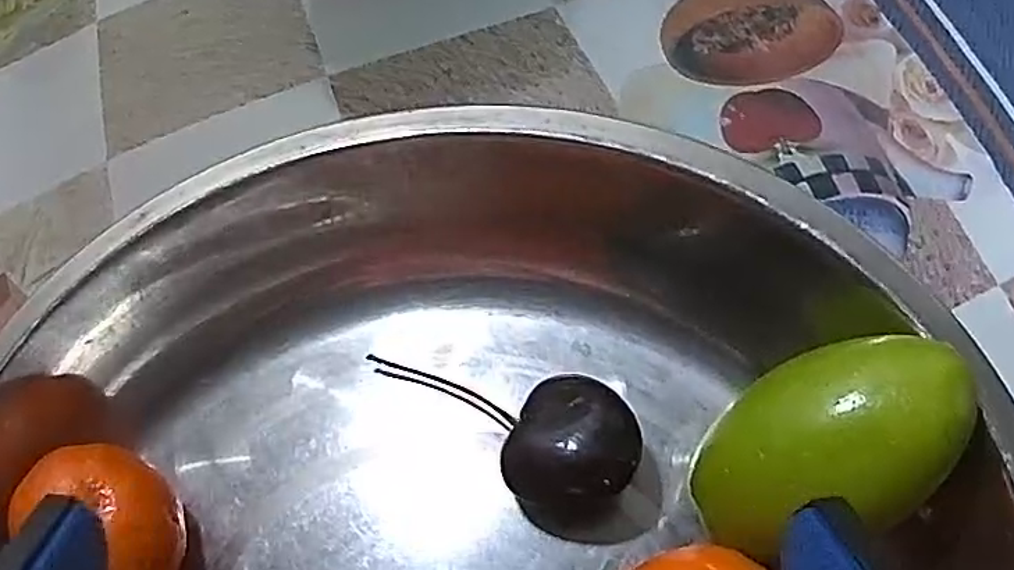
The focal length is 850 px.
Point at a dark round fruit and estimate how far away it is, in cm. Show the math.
Position in the image: (569, 455)
Edges: (542, 508), (607, 385)
Apparent size = sqrt((607 - 542)^2 + (508 - 385)^2) = 139 px
True size: about 2.7 cm
Distance from the camera = focal length * true size / apparent size = 850 * 2.7 / 139 = 16.5 cm
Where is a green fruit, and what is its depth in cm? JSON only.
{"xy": [871, 424], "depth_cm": 12.6}
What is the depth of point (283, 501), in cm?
17.9
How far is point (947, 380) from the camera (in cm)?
12.4
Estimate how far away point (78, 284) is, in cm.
17.4
